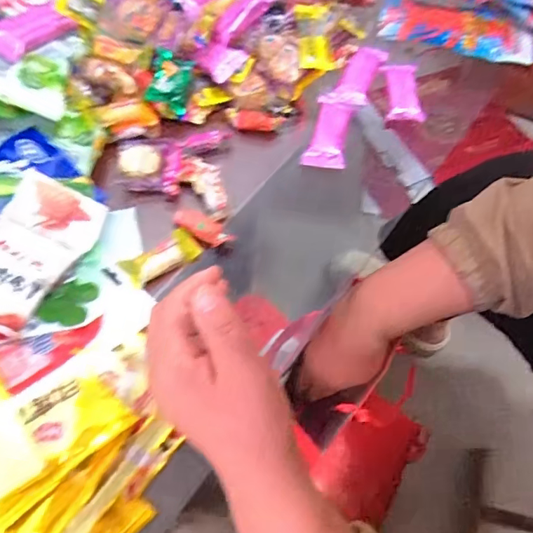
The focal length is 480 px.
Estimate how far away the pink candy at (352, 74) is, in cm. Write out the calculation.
Opposite edges: (318, 102), (387, 53)
Actual span: about 9.9 cm
Span in the image = sqrt((387 - 318)^2 + (102 - 53)^2) = 85 px
Depth = focal length * actual span / span in the image = 480 * 9.9 / 85 = 55.9 cm
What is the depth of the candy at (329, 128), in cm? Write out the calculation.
Opposite edges: (345, 89), (322, 168)
Actual span: about 9.1 cm
Span in the image = sqrt((345 - 322)^2 + (168 - 89)^2) = 82 px
Depth = focal length * actual span / span in the image = 480 * 9.1 / 82 = 53.3 cm
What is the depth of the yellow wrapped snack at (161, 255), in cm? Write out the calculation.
Opposite edges: (129, 277), (194, 238)
Actual span: about 7.0 cm
Span in the image = sqrt((194 - 129)^2 + (277 - 238)^2) = 76 px
Depth = focal length * actual span / span in the image = 480 * 7.0 / 76 = 44.2 cm
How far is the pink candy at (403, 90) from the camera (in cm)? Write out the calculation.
Opposite edges: (400, 65), (405, 120)
Actual span: about 6.6 cm
Span in the image = sqrt((405 - 400)^2 + (120 - 65)^2) = 55 px
Depth = focal length * actual span / span in the image = 480 * 6.6 / 55 = 57.6 cm
